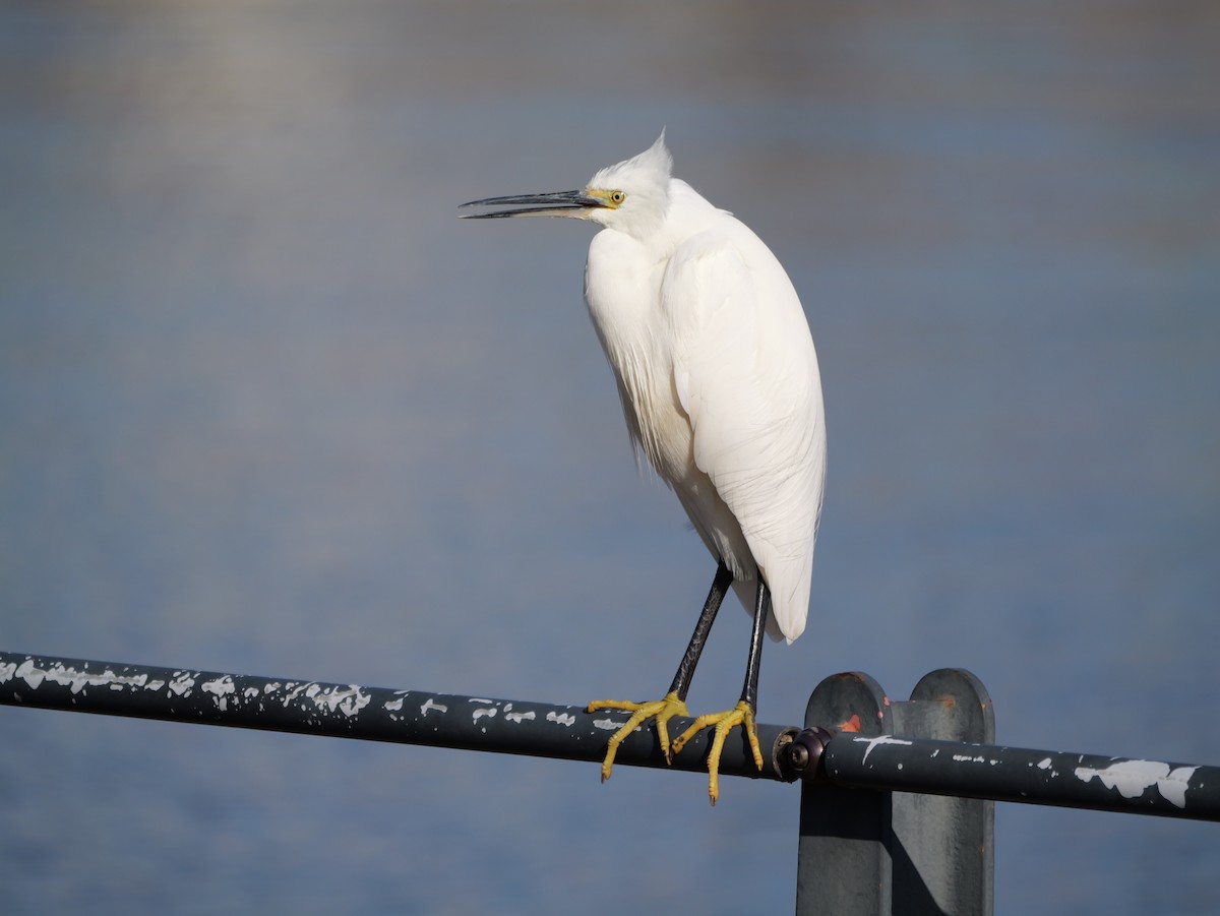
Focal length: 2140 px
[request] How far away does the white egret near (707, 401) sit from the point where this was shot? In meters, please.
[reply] approximately 1.44 m
